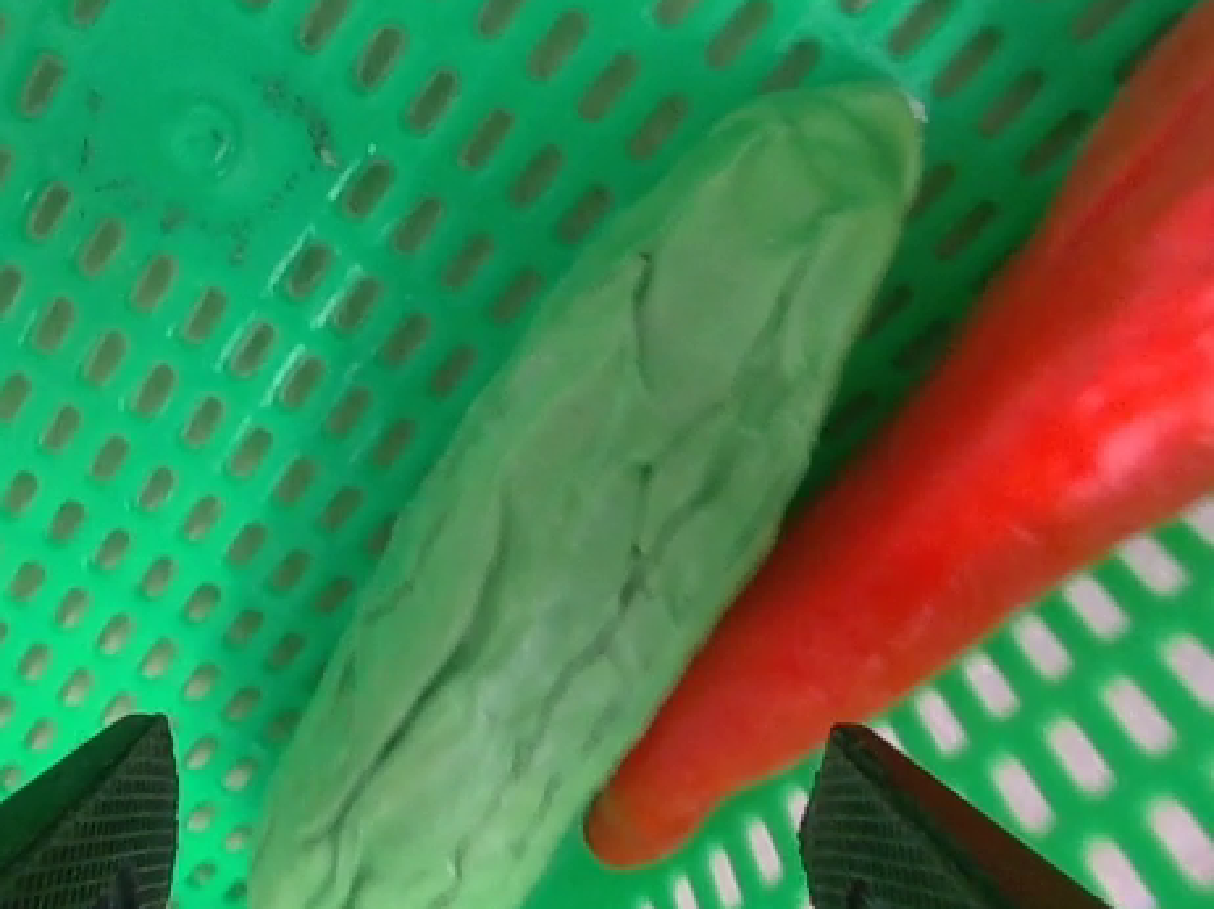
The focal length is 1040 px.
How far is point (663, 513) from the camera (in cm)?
9.2
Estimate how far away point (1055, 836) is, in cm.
10.7
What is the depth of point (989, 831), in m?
0.074
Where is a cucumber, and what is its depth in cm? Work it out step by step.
Pixel: (574, 542)
Edge pixels: (451, 444), (714, 622)
Size in the image = √((714 - 451)² + (622 - 444)²) = 318 px
True size ≈ 3.1 cm
Distance from the camera = focal length · true size / size in the image = 1040 · 3.1 / 318 = 10.1 cm
